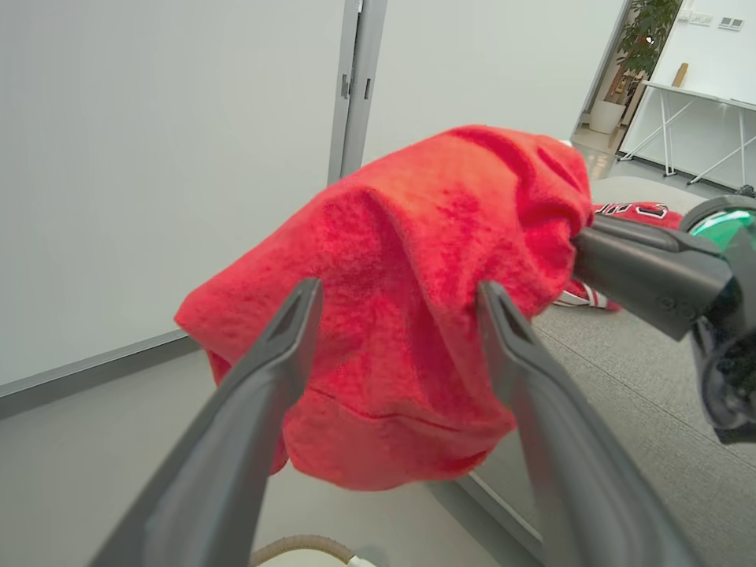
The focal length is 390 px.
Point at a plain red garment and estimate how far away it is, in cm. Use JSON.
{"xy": [461, 213], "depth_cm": 11.5}
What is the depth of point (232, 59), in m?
0.510
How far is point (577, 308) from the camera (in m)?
0.421
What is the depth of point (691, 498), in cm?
32.0
